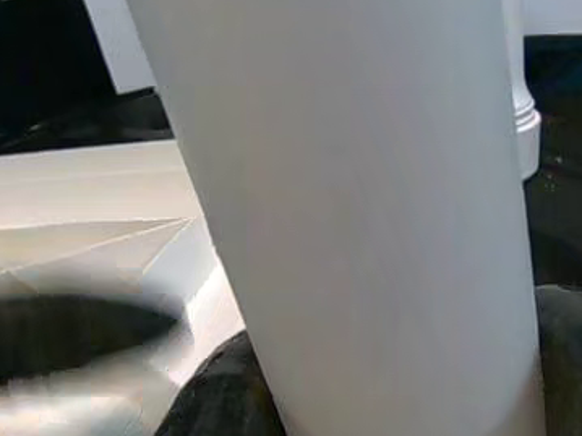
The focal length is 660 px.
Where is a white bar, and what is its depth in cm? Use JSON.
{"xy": [320, 15], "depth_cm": 5.5}
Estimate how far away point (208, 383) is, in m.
0.073
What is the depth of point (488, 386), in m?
0.070
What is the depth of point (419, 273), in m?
0.063
